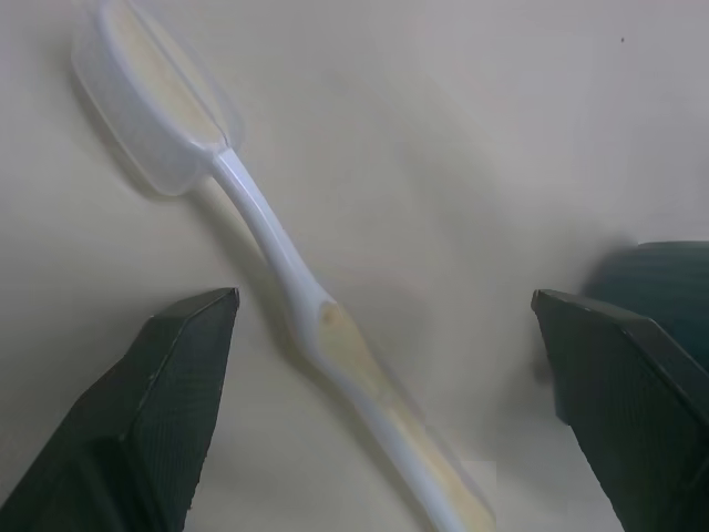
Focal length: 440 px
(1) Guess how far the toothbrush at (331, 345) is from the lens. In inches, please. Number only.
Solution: 4.2
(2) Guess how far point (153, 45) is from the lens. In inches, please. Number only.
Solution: 3.7
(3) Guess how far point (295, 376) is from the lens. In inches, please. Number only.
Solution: 4.4
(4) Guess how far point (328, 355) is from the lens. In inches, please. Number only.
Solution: 4.2
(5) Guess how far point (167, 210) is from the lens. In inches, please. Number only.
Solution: 4.0
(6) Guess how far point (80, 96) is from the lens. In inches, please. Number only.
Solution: 3.7
